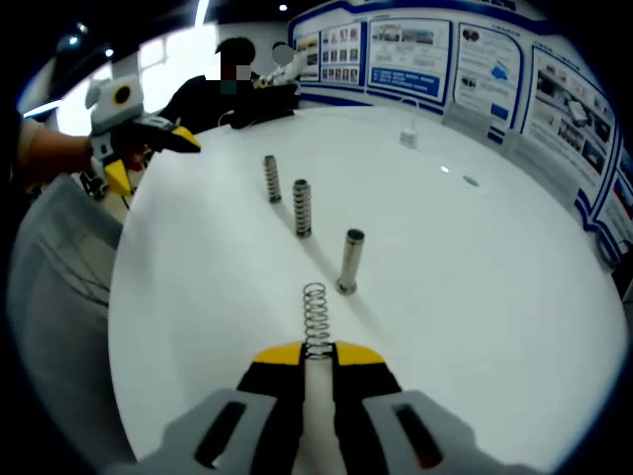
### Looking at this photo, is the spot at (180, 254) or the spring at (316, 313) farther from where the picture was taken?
the spot at (180, 254)

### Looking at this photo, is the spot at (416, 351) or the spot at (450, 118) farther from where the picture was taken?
the spot at (450, 118)

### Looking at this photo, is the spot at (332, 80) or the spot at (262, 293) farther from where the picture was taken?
the spot at (332, 80)

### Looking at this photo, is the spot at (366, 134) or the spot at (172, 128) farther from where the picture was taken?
the spot at (366, 134)

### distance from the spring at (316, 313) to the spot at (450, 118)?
82.0in

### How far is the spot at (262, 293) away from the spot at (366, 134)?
18.3in

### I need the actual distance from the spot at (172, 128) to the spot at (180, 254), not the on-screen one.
6.1in

